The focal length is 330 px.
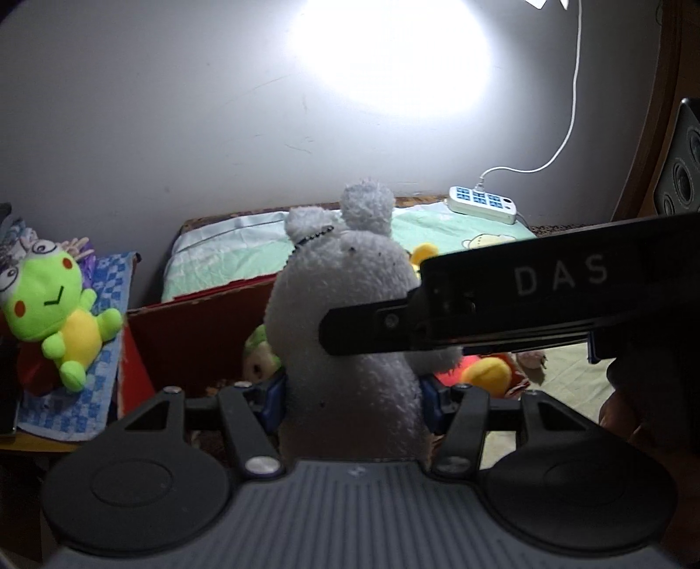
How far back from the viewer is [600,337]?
0.09 meters

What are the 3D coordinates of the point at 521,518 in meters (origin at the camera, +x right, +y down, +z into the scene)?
(0.028, 0.039, 0.041)

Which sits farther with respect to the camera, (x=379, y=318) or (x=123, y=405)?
(x=123, y=405)

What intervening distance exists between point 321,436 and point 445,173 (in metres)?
0.80

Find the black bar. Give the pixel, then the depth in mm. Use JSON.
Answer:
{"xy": [547, 289], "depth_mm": 58}

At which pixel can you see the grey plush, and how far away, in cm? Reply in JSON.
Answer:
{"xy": [348, 281], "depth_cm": 11.9}

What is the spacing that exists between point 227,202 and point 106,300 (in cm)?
33.2

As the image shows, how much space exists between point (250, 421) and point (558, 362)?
46.2cm

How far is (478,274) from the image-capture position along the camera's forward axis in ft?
0.22

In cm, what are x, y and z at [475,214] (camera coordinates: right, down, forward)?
(27.1, -18.2, 72.4)

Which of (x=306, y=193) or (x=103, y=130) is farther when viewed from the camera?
(x=306, y=193)

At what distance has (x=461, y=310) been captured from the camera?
70 millimetres

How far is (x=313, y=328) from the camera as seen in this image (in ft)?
0.39

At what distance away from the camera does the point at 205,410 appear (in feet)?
0.29

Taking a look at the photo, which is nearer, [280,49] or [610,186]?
[280,49]

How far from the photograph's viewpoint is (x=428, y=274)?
75 mm

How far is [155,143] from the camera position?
1.645ft

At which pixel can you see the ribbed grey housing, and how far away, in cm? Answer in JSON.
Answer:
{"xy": [350, 504], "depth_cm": 5.0}

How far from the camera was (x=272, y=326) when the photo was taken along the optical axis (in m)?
0.13

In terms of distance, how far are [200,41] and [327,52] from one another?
25.1 centimetres
